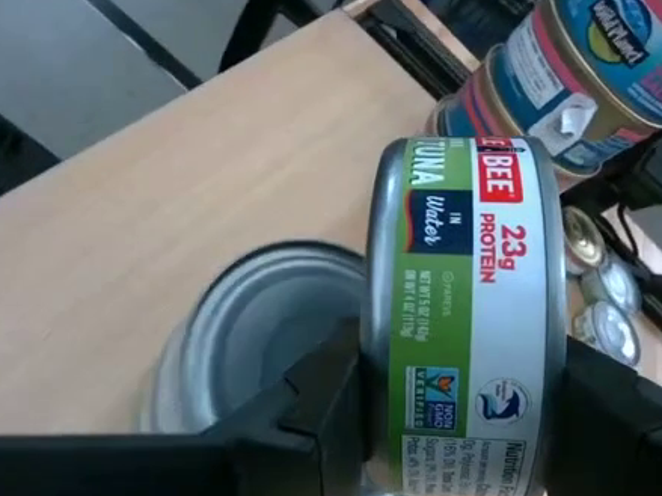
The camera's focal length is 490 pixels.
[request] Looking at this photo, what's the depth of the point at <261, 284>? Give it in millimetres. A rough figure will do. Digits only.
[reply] 142
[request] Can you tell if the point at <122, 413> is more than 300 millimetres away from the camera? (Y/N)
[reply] N
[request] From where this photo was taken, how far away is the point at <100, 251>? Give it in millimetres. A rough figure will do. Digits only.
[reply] 184
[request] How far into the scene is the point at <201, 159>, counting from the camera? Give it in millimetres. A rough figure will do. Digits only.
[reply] 224
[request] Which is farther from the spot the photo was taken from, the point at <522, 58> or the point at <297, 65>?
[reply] point at <297, 65>
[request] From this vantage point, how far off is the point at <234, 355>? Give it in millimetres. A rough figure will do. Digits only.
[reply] 137
